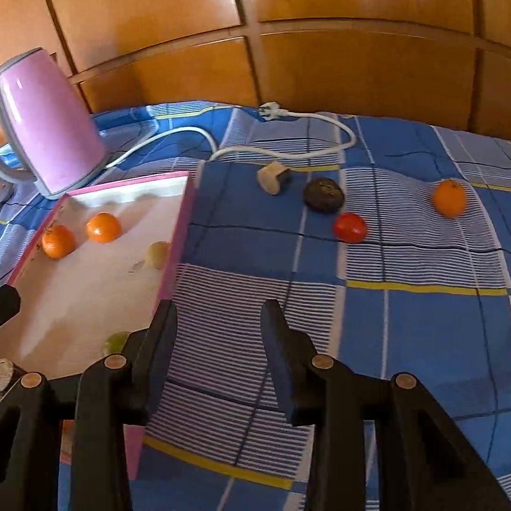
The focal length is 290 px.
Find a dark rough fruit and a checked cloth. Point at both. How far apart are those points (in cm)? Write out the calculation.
Dark rough fruit: at (323, 194), depth ≈ 26.4 cm
Checked cloth: at (434, 325), depth ≈ 16.0 cm
Offset across the image ≈ 12.1 cm
Depth offset = 26.4 − 16.0 = 10.4 cm
Total distance = √(offset across the image² + depth offset²) = √(12.1² + 10.4²) = 16.0 cm
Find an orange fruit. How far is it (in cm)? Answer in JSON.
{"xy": [449, 198], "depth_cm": 21.4}
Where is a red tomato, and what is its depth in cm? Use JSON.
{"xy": [350, 227], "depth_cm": 23.0}
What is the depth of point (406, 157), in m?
0.297
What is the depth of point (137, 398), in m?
0.065
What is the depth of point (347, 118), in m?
0.392
